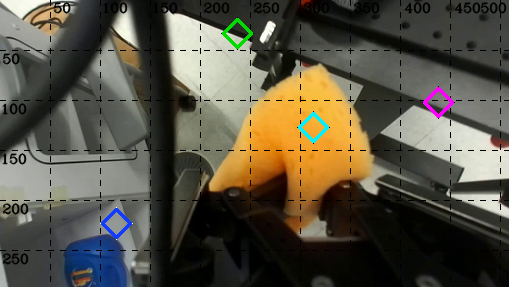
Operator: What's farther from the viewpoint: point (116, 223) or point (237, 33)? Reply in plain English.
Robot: It's point (116, 223).
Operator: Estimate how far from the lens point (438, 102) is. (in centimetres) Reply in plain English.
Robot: That's 24.5 cm.
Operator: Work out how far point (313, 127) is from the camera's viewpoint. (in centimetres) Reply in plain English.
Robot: 12.3 cm.
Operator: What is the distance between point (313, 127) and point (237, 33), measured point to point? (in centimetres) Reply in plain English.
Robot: About 22.1 cm apart.
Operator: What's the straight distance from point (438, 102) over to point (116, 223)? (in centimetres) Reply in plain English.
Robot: Close to 42.6 cm.
